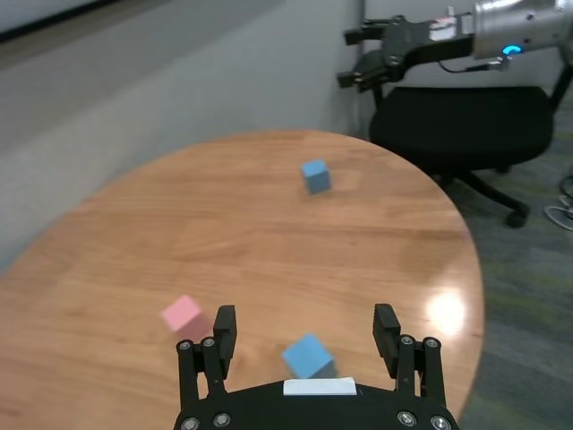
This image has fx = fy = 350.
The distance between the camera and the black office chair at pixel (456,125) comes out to 42.9 in.
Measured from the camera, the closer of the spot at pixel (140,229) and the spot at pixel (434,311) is the spot at pixel (434,311).
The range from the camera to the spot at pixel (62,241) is 20.0 in.
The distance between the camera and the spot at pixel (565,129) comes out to 65.9 in.
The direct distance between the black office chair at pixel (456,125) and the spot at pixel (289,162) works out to 31.2 in.
